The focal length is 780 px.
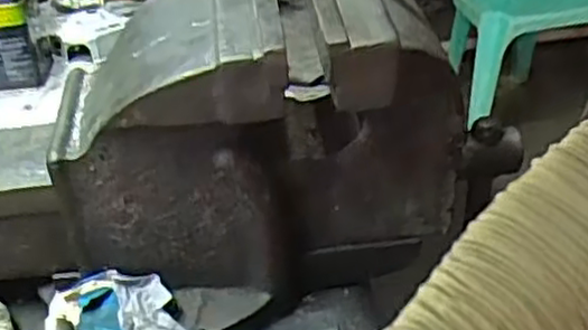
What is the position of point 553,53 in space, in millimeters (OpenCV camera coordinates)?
(860, -365, 2770)

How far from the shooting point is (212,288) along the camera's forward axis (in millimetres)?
681

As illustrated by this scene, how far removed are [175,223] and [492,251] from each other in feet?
1.188

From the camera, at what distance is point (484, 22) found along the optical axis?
2.322 metres

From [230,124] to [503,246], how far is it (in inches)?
11.00

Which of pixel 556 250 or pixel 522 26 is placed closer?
pixel 556 250

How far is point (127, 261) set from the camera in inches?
25.90

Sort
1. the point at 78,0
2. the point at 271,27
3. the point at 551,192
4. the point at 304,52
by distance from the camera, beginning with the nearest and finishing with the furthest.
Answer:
the point at 551,192 → the point at 271,27 → the point at 304,52 → the point at 78,0

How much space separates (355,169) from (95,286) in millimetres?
243

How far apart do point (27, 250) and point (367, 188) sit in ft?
0.967

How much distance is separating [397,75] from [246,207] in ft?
0.541

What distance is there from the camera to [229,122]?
55.9 centimetres

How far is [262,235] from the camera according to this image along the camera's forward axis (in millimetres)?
653

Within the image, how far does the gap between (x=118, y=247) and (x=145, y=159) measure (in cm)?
10.1

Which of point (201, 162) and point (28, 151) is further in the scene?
point (28, 151)

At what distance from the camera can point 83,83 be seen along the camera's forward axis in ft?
2.276

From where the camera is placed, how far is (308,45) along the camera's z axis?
1136 millimetres

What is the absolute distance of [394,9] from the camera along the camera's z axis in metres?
0.590

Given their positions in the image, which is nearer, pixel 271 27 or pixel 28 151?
pixel 271 27

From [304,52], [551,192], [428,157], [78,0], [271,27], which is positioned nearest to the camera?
[551,192]

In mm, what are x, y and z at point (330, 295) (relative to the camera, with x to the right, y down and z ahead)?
(33, 120, 714)

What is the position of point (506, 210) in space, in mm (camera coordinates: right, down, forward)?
(87, 20, 333)

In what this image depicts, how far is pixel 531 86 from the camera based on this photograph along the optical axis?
108.58 inches
